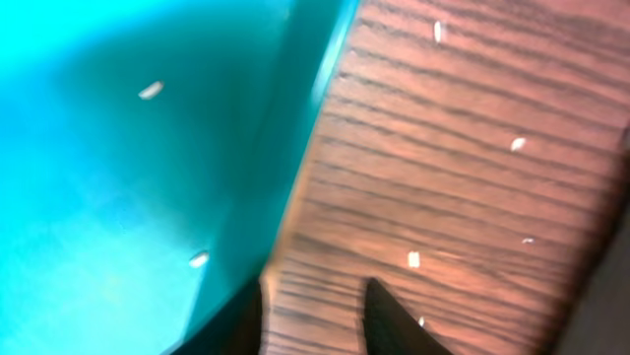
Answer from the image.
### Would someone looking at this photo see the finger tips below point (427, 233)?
Yes.

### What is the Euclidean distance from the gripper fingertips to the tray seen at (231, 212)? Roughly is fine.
Estimated at 4 centimetres.

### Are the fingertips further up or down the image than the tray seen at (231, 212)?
In the image, the fingertips appear further down.

